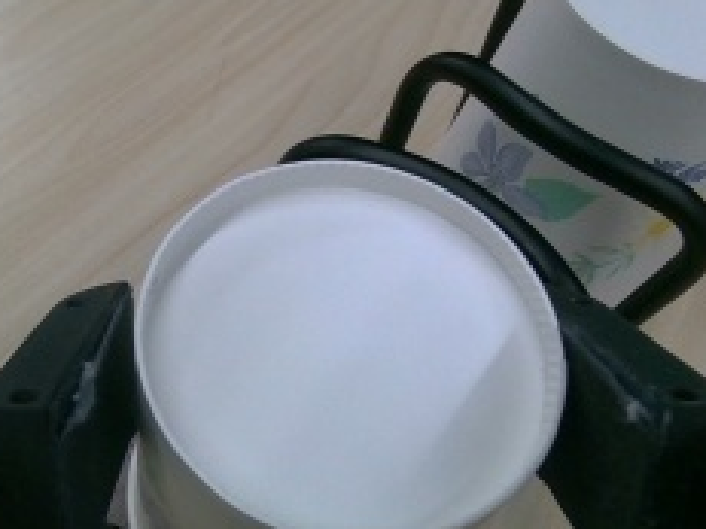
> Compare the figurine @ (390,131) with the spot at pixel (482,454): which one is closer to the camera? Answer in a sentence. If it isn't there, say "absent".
absent
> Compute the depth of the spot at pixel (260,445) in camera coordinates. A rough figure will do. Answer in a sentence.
The camera sees the spot at pixel (260,445) at a depth of 8 centimeters.
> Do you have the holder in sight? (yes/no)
yes
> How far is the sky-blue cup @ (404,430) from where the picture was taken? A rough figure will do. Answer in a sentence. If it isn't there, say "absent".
absent
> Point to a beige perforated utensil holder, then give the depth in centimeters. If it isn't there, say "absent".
absent
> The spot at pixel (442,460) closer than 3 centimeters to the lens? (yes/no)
no
